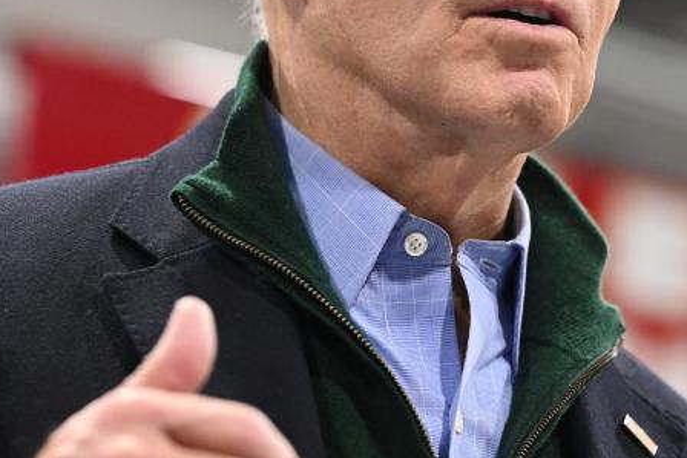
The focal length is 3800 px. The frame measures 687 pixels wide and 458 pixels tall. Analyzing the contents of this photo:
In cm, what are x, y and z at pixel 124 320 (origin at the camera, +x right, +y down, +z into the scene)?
(-17, 7, 289)

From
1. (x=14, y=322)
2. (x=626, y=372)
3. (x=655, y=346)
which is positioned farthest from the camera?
(x=655, y=346)

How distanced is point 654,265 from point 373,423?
8.06m

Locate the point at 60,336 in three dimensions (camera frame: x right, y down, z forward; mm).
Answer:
(-214, 81, 2868)

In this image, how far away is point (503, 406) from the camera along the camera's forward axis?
10.3ft

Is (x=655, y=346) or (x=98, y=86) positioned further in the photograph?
(x=655, y=346)

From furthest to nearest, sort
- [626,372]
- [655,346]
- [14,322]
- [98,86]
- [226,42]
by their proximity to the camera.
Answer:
[226,42] > [655,346] > [98,86] > [626,372] > [14,322]

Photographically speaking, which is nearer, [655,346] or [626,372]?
[626,372]

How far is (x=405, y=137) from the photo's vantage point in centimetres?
322

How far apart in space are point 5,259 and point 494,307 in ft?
1.63

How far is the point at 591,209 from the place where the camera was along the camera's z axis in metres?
10.7

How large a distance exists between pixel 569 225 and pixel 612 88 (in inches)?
454

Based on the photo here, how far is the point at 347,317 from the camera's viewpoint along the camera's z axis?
2.93m

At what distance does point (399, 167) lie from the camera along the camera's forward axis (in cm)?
324

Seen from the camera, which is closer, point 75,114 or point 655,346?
point 75,114

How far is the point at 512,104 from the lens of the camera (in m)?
3.07

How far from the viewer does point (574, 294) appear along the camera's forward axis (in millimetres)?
3303

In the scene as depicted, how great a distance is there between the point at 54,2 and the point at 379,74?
10.7 m

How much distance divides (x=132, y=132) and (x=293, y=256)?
244 inches

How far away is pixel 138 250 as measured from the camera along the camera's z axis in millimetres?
3015

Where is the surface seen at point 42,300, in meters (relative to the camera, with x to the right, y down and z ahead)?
(-0.23, 0.06, 2.90)

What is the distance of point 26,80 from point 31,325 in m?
6.49

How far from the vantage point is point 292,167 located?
3283mm
